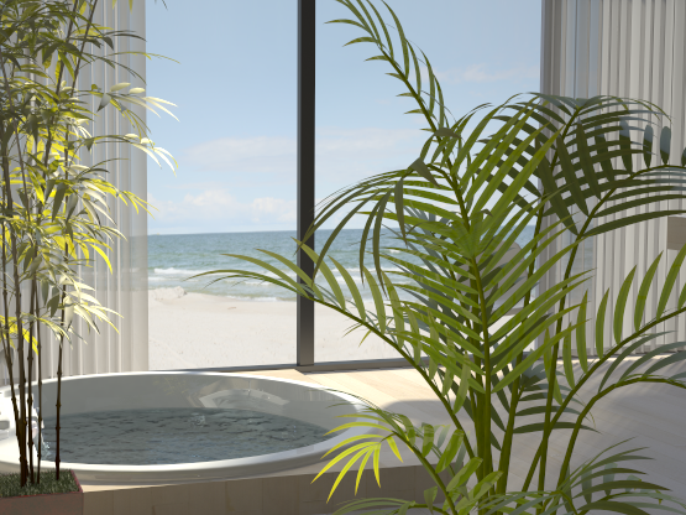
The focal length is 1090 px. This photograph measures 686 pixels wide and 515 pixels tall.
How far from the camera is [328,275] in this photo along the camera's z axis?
1.66 metres

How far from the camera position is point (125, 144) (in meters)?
5.03

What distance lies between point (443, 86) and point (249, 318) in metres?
4.40

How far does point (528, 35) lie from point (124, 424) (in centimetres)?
1295

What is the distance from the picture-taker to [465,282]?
5525 millimetres

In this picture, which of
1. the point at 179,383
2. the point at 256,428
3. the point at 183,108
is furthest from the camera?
the point at 183,108

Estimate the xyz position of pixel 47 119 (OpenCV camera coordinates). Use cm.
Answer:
(-68, -32, 248)

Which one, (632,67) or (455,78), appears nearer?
(632,67)

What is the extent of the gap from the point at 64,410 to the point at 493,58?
12653mm

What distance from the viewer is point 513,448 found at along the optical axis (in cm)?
410

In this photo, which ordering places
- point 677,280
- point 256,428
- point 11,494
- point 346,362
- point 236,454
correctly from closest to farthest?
point 11,494 < point 236,454 < point 256,428 < point 346,362 < point 677,280

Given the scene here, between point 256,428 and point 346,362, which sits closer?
point 256,428

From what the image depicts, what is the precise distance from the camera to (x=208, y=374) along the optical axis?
15.2 ft

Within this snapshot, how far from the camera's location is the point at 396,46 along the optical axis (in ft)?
52.5

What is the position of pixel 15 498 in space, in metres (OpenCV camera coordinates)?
(-0.76, 0.56, 2.47)

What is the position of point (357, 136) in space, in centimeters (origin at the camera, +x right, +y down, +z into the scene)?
(20, -175, 1604)

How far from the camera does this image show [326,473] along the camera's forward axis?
10.7ft

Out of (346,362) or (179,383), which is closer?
(179,383)

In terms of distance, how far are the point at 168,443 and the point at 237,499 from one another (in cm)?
88

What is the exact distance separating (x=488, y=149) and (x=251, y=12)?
14.6m

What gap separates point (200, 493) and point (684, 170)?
5.97 feet

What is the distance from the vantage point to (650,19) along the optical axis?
5969mm

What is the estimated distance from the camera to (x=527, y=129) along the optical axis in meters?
1.91
